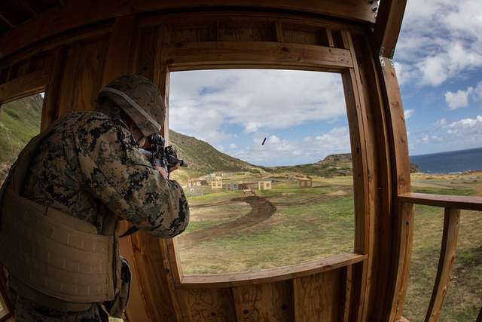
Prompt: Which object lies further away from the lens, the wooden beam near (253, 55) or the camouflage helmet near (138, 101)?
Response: the wooden beam

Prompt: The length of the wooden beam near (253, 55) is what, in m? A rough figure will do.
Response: 0.94m

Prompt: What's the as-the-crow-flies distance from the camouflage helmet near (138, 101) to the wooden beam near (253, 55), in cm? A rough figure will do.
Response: 71cm

